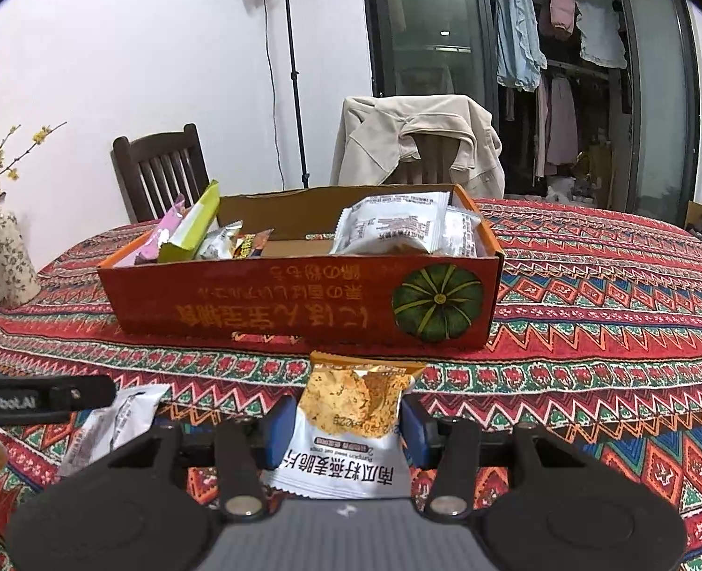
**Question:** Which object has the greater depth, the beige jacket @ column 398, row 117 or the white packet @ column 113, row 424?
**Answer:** the beige jacket

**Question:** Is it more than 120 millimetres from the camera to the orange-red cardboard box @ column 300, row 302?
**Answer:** yep

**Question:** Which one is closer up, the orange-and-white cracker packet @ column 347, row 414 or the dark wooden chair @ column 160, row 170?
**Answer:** the orange-and-white cracker packet

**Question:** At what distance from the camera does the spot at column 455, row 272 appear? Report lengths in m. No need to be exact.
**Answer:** around 0.20 metres

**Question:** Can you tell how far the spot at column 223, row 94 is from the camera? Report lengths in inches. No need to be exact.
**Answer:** around 48 inches

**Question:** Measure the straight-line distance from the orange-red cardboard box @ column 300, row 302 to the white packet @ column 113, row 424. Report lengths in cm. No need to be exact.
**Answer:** around 15 centimetres

